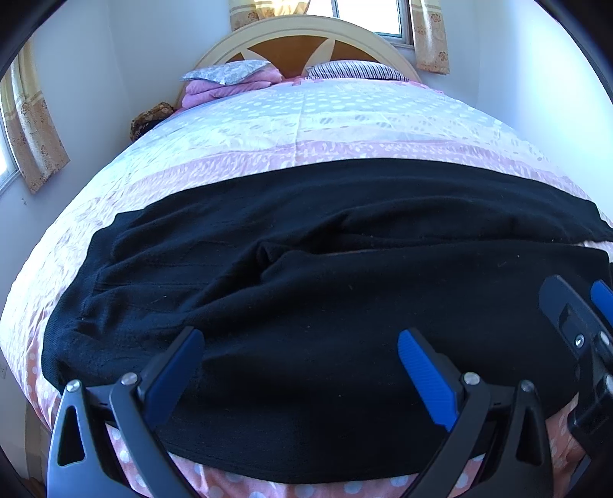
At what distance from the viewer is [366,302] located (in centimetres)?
12.5

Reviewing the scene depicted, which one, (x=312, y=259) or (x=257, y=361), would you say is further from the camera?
(x=312, y=259)

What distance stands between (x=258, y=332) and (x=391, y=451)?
0.097 meters

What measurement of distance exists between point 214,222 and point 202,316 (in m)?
0.119

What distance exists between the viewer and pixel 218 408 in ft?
0.334

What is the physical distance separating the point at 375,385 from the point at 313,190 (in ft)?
0.586

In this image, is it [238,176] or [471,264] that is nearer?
[471,264]

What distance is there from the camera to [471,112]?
0.534 metres

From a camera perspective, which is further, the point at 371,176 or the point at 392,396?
the point at 371,176

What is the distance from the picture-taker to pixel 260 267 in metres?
0.153

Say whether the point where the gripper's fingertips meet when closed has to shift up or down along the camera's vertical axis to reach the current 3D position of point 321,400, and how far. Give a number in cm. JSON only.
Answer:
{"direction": "down", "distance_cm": 3.3}

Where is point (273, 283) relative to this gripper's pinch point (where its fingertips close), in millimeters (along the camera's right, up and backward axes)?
(-15, 21, -5)

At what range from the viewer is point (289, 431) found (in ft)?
0.302

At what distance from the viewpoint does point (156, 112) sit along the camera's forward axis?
1.188 m

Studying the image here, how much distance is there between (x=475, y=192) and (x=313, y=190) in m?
0.166

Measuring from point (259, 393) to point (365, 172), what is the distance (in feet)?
0.735

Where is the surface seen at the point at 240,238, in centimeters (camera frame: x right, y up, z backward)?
(-5.1, 1.9, -19.7)

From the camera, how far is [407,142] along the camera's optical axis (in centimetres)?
30.9

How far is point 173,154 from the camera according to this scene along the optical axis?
1.331ft

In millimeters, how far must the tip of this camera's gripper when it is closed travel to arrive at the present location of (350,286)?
35

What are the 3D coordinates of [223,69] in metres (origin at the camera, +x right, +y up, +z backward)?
(-0.430, 1.066, -0.937)

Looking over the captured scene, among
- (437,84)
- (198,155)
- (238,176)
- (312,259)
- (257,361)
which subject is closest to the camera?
(257,361)

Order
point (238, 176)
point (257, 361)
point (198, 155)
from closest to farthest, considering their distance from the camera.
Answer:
point (257, 361), point (238, 176), point (198, 155)

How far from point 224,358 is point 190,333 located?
0.028 meters

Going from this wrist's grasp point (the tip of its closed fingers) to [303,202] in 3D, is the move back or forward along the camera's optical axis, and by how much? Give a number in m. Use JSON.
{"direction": "forward", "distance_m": 0.081}

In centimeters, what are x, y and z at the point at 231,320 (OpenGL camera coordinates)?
(-4.0, -3.5, -13.0)

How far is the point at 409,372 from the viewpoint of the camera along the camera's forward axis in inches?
3.50
